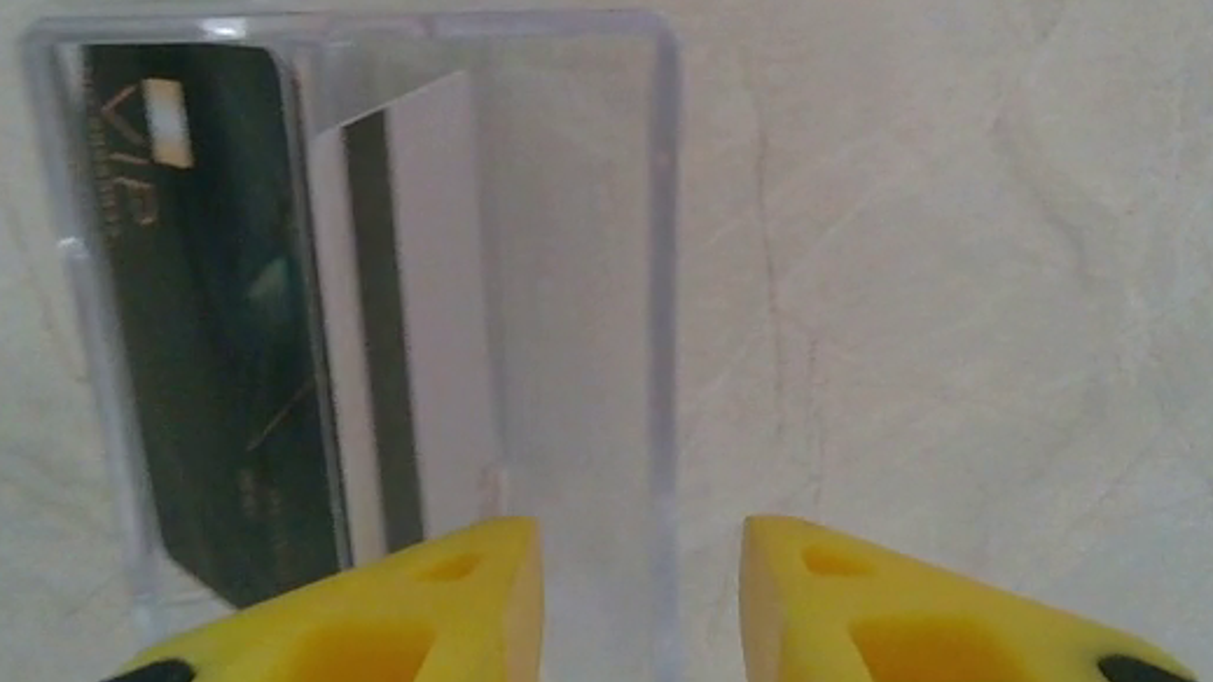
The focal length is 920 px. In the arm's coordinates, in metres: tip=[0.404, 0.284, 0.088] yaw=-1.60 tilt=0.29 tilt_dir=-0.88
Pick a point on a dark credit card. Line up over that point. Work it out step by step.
Dark credit card: at (188, 141)
Spot straight below the gripper: (550, 316)
Error right in the image: about -0.047 m
Error up in the image: about 0.039 m
Image right, in the arm's axes = (cos(yaw), sin(yaw)) = (cos(-1.60), sin(-1.60)) = (-0.029, -1.000)
Image up, in the arm's axes = (-sin(yaw), cos(yaw)) = (1.000, -0.029)
Move = error right * image right + error up * image up = -0.047 * (-0.029, -1.000) + 0.039 * (1.000, -0.029) = (0.040, 0.046) m
Goal = tip + move = (0.404, 0.284) + (0.040, 0.046) = (0.444, 0.330) m
Length of the move = sqrt(0.040^2 + 0.046^2) = 0.061 m
Lined up before the move (within 0.02 m)? 0.061 >= 0.02, so no
